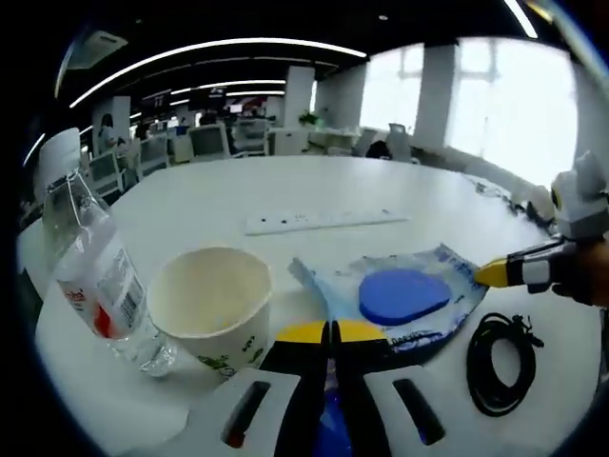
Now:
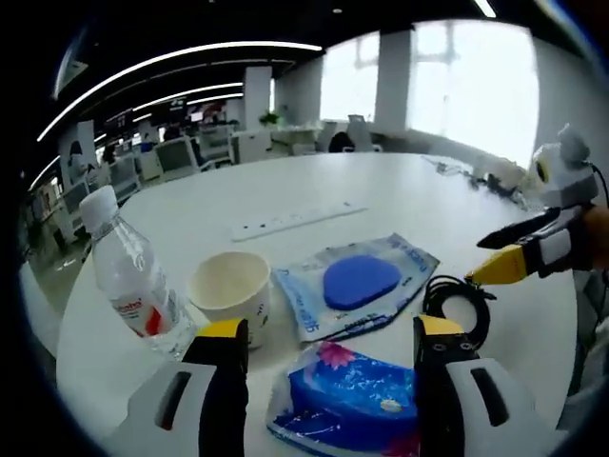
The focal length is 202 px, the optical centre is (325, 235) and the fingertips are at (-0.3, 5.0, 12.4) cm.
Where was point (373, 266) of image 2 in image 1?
[418, 281]
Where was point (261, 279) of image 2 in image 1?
[261, 294]
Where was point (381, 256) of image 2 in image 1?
[427, 271]
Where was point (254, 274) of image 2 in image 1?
[251, 284]
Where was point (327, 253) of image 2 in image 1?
[364, 262]
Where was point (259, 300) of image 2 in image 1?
[250, 329]
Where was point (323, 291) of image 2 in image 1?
[358, 303]
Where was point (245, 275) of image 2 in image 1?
[237, 283]
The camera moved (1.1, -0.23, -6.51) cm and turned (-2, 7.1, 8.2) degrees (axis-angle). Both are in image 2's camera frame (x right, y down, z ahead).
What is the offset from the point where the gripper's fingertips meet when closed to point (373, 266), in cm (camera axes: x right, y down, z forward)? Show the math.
In image 1: (418, 281)
Lens distortion: too large to triangulate
Depth ~ 26.8 cm
Right of the camera ~ 6.5 cm
Down from the camera ~ 4.2 cm
From the fingertips = (right, down, depth) - fingertips = (6.5, 4.2, 26.8) - (-0.3, 5.0, 12.4) = (6.8, -0.8, 14.4) cm
If I closed now, would that point be between the fingertips? no
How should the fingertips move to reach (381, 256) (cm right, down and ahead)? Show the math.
In image 1: (427, 271)
Lens distortion: too large to triangulate
Depth ~ 29.0 cm
Right of the camera ~ 8.2 cm
Down from the camera ~ 3.2 cm
From the fingertips = (right, down, depth) - fingertips = (8.2, 3.2, 29.0) - (-0.3, 5.0, 12.4) = (8.5, -1.8, 16.6) cm
If I closed now, would that point be between the fingertips? no
